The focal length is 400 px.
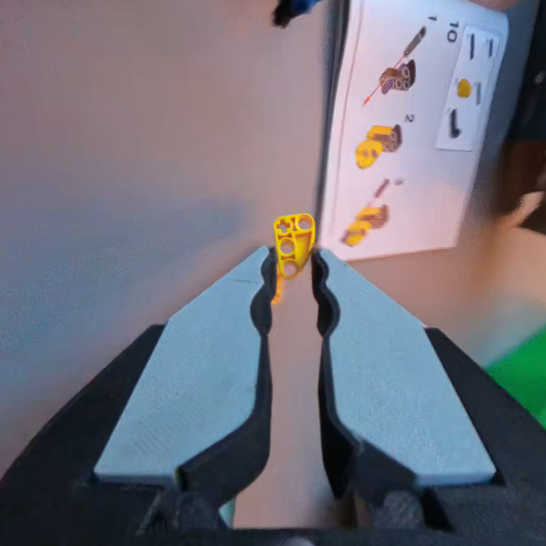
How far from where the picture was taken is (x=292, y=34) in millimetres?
151

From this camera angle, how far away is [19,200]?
12.6 centimetres

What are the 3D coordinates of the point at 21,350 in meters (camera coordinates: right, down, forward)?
(-0.084, 0.027, 0.139)

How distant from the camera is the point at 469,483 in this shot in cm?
6.0

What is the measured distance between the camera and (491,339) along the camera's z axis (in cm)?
30.5

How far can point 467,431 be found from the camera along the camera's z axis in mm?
68

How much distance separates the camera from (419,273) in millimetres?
233

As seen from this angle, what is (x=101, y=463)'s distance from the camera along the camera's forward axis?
66 mm

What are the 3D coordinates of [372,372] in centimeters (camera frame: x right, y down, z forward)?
(2.1, 2.1, 8.1)

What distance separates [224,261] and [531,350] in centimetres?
29.8

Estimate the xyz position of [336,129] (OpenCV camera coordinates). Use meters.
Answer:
(0.028, -0.060, 0.169)

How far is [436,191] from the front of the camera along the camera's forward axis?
0.696 ft

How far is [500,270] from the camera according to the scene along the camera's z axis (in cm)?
27.7

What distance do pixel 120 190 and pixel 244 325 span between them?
7.4 centimetres
